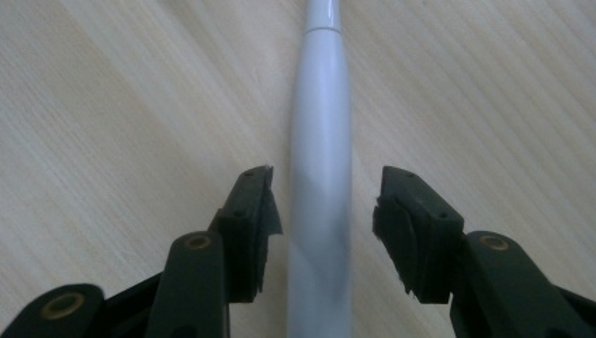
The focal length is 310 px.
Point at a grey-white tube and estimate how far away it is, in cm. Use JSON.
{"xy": [319, 278], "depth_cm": 11.4}
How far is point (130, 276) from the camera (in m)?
0.13
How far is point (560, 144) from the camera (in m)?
0.15
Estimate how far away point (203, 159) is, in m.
0.14
